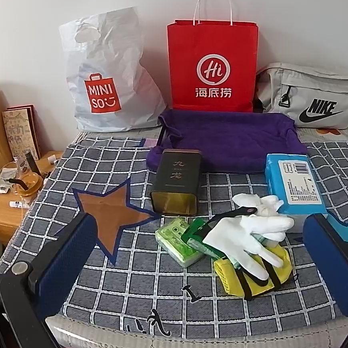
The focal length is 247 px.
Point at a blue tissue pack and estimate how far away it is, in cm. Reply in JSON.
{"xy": [294, 183], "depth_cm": 41.7}
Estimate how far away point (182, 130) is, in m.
0.649
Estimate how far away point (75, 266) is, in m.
0.081
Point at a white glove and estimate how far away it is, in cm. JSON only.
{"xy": [246, 237], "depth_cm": 32.8}
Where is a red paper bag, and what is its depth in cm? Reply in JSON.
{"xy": [212, 67], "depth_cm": 61.2}
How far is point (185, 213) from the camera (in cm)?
43.0
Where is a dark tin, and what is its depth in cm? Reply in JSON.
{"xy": [177, 181], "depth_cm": 41.7}
